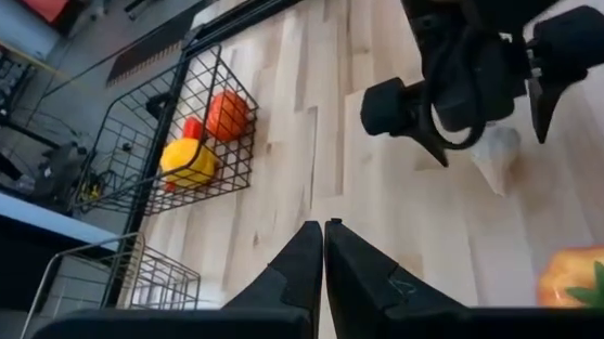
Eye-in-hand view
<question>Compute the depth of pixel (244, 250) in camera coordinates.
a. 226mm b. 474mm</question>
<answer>b. 474mm</answer>
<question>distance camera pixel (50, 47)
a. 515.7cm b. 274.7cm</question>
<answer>a. 515.7cm</answer>
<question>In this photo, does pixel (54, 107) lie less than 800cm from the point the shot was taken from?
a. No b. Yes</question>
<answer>b. Yes</answer>
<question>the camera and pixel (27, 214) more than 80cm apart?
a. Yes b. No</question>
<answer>a. Yes</answer>
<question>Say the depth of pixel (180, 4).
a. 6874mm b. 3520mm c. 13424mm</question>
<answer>b. 3520mm</answer>
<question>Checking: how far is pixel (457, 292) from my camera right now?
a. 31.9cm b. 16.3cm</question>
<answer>a. 31.9cm</answer>
